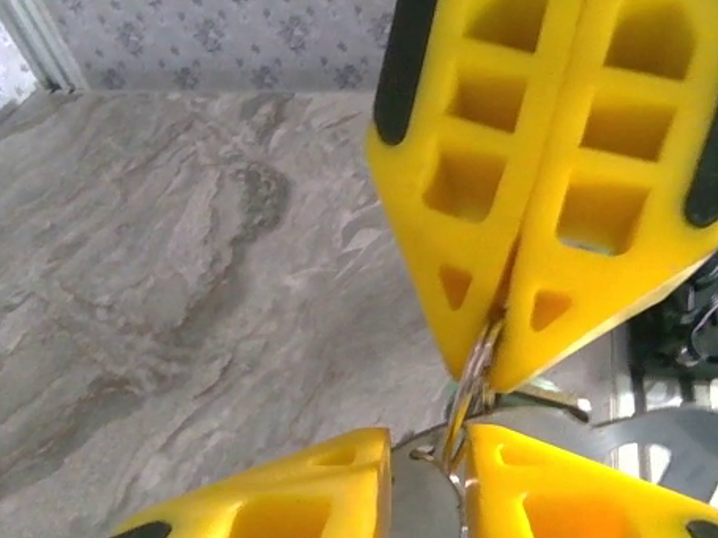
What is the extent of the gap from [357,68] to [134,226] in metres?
0.339

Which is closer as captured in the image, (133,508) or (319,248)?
(133,508)

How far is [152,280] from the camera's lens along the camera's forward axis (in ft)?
1.780

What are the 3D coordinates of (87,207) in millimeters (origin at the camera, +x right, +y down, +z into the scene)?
(-266, -62, 632)

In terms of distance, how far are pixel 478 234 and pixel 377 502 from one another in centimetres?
3.7

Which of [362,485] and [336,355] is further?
[336,355]

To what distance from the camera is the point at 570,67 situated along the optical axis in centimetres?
7.8

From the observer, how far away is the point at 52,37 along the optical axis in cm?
84.6

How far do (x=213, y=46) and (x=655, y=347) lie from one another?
65.0cm

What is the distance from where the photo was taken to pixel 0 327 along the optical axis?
1.762ft

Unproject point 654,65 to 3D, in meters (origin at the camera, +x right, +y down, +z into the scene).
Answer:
(0.042, -0.029, 0.082)

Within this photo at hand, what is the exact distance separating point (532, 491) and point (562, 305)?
1.03 inches

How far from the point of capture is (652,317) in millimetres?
410

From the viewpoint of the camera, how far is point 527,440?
0.270ft

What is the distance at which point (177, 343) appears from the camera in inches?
19.29

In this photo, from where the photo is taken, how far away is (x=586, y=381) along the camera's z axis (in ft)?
1.320

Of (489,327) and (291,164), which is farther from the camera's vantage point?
(291,164)
